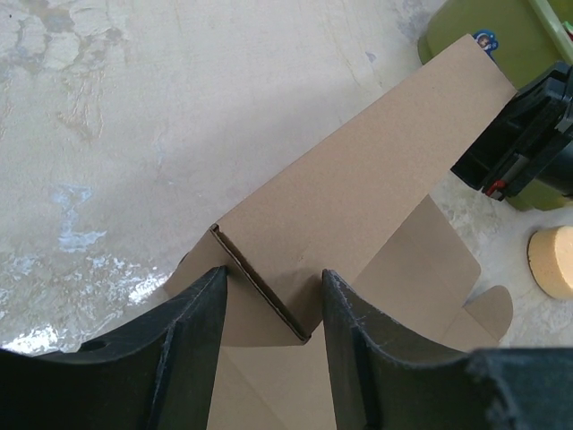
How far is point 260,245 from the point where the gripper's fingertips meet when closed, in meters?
0.015

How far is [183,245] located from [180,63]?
19.0 cm

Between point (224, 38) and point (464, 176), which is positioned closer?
point (464, 176)

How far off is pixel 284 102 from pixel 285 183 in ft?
0.879

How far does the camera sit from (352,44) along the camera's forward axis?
480mm

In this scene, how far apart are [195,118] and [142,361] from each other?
316 millimetres

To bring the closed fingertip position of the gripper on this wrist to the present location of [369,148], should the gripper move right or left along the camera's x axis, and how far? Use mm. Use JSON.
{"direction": "right", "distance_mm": 50}

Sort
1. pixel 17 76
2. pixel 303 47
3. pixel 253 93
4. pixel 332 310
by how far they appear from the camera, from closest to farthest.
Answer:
pixel 332 310 < pixel 17 76 < pixel 253 93 < pixel 303 47

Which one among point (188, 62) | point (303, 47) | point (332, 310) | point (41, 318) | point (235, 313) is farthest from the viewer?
point (303, 47)

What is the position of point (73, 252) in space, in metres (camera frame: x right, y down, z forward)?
(-0.170, 0.027, 0.269)

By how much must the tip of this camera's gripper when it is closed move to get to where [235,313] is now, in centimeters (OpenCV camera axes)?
(-2.0, 2.2, 2.1)

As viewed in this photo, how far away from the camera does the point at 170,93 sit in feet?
1.120

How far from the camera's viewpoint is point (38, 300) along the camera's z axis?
0.251 metres

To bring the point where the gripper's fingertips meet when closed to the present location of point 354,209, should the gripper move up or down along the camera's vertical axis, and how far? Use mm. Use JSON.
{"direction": "up", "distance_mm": 29}

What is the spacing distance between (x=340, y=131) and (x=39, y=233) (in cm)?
23.9

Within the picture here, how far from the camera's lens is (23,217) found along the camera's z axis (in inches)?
10.29

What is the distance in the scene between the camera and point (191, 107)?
1.139 feet

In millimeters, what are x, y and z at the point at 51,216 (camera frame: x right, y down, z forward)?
(-188, -1, 269)

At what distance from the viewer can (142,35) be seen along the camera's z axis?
0.346 m

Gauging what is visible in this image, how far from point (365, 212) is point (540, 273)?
18.50 inches

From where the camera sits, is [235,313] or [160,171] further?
[160,171]

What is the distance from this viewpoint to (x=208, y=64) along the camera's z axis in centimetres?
37.0

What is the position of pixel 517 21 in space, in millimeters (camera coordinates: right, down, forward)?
(266, -232, 408)

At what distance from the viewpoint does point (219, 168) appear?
13.47 inches

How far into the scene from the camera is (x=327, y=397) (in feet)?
1.061

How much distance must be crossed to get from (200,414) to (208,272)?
0.049 meters

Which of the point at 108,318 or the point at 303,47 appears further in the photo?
the point at 303,47
